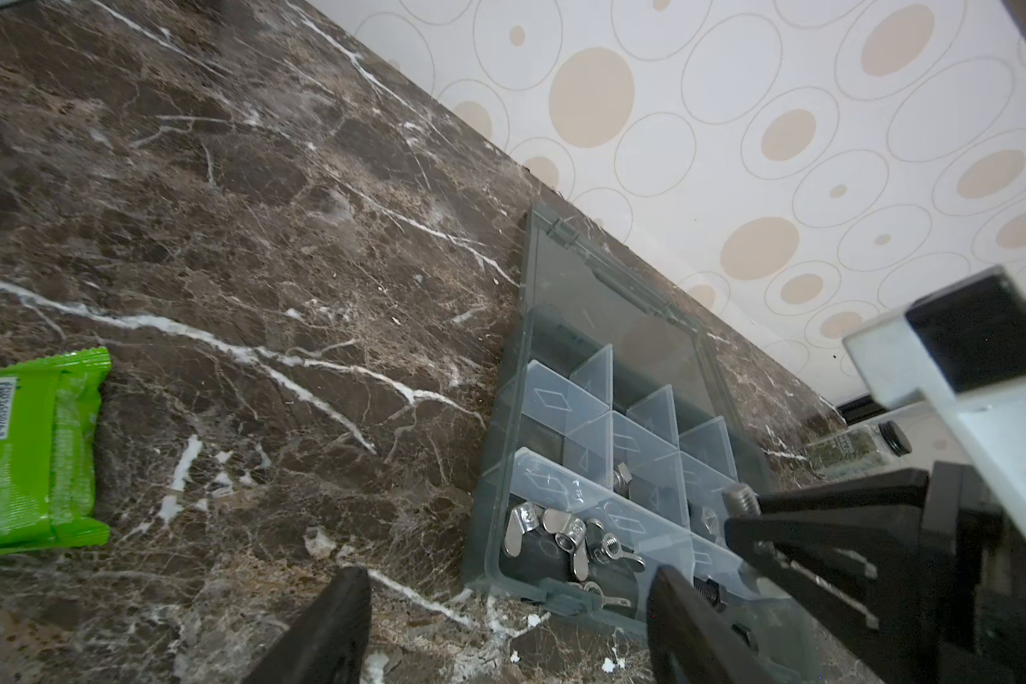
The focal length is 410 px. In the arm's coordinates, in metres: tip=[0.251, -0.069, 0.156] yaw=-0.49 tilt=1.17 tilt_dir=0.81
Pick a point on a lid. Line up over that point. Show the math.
Lid: pixel (593, 292)
Where the gripper would land: (335, 637)
Gap right in the picture ~ 0.220 m
Gap up in the picture ~ 0.326 m
Picture right, in the arm's axes = (cos(yaw), sin(yaw)) = (cos(-0.49), sin(-0.49)) = (0.882, -0.471)
Picture up, in the arm's axes = (-sin(yaw), cos(yaw)) = (0.471, 0.882)
Move = gap right * picture right + gap up * picture up = 0.220 * (0.882, -0.471) + 0.326 * (0.471, 0.882) = (0.348, 0.184) m
Target = tip + move = (0.251, -0.069) + (0.348, 0.184) = (0.599, 0.115) m
Distance to move = sqrt(0.348**2 + 0.184**2) = 0.394 m
Lined up already (within 0.02 m)? 0.394 >= 0.02, so no
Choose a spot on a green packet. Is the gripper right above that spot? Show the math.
Green packet: pixel (31, 448)
Where the gripper would land: (335, 637)
Gap right in the picture ~ -0.132 m
Gap up in the picture ~ 0.054 m
Picture right, in the arm's axes = (cos(yaw), sin(yaw)) = (cos(-0.49), sin(-0.49)) = (0.882, -0.471)
Picture up, in the arm's axes = (-sin(yaw), cos(yaw)) = (0.471, 0.882)
Move = gap right * picture right + gap up * picture up = -0.132 * (0.882, -0.471) + 0.054 * (0.471, 0.882) = (-0.091, 0.110) m
Target = tip + move = (0.251, -0.069) + (-0.091, 0.110) = (0.160, 0.041) m
Distance to move = sqrt((-0.091)**2 + 0.110**2) = 0.143 m
Lined up (within 0.02 m)? 0.143 >= 0.02, so no
